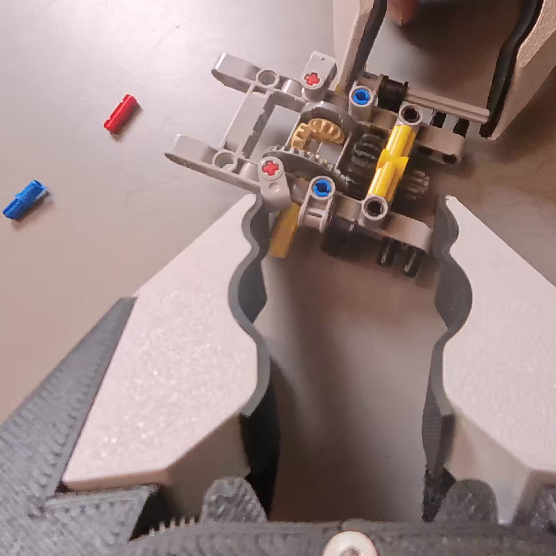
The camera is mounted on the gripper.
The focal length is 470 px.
Q: Now determine: pixel <18, 126> or pixel <231, 272>, which is farther from the camera?
A: Pixel <18, 126>
Q: Please report the distance between the lens and pixel <220, 471>.
A: Approx. 72mm
Q: Give me the depth of pixel <544, 7>.
A: Approx. 110mm
